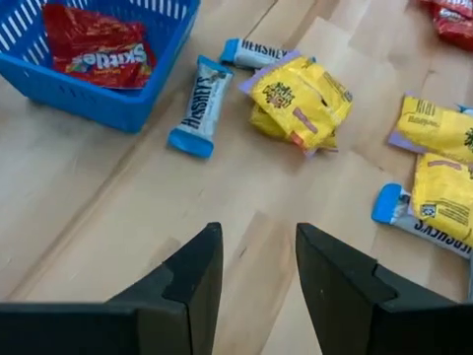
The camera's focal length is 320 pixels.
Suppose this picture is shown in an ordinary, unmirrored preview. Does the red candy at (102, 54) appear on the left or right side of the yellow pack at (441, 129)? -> left
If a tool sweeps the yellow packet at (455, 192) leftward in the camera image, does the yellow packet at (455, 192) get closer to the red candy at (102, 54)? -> yes
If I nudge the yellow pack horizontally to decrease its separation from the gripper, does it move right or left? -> left
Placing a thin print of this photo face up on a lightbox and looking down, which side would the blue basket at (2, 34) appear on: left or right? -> left
